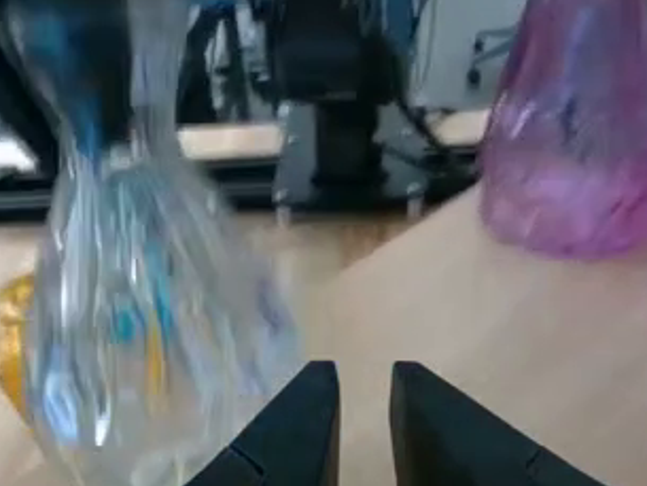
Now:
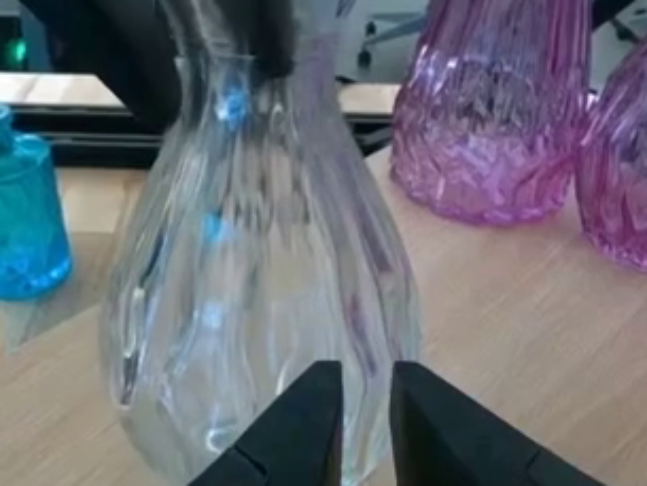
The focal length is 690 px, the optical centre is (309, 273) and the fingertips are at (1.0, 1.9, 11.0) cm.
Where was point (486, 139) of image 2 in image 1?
[567, 175]
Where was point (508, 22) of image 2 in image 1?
[581, 63]
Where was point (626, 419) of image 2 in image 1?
out of view
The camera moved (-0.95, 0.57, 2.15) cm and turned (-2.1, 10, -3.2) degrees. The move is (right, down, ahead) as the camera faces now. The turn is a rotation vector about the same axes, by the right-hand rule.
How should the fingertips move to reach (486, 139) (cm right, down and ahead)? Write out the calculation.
In image 1: (567, 175)
Lens distortion: small
Corrected for the turn = (567, 175) rotated by (2.1, -10, 3.2) degrees = (443, 165)
Disparity in x = 443 - 486 = -43 px
Pixels from centre = 443 - 309 = 134 px
Depth = (focal length * move right - pixels from centre * move ahead) / disparity = (690 * (-0.95) - 134 * 2.15) / (-43) = (-655.5 - 288.1) / (-43) = -943.6 / (-43) = 21.9 cm
Right of the camera = (x - centre x) * depth / focal length = (486 - 309) * 21.9 / 690 = 5.6 cm
Down from the camera = (y - centre y) * depth / focal length = (139 - 273) * 21.9 / 690 = -4.3 cm
From the fingertips = (right, down, depth) - fingertips = (5.6, -4.3, 21.9) - (1.0, 1.9, 11.0) = (4.6, -6.2, 10.9) cm
Between the fingers? no
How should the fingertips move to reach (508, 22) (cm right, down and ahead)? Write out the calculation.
In image 1: (581, 63)
Lens distortion: small
Corrected for the turn = (581, 63) rotated by (2.1, -10, 3.2) degrees = (463, 59)
Disparity in x = 463 - 508 = -45 px
Pixels from centre = 463 - 309 = 154 px
Depth = (focal length * move right - pixels from centre * move ahead) / disparity = (690 * (-0.95) - 154 * 2.15) / (-45) = (-655.5 - 331.1) / (-45) = -986.6 / (-45) = 21.9 cm
Right of the camera = (x - centre x) * depth / focal length = (508 - 309) * 21.9 / 690 = 6.3 cm
Down from the camera = (y - centre y) * depth / focal length = (22 - 273) * 21.9 / 690 = -8.0 cm
From the fingertips = (right, down, depth) - fingertips = (6.3, -8.0, 21.9) - (1.0, 1.9, 11.0) = (5.3, -9.9, 10.9) cm
Between the fingers? no
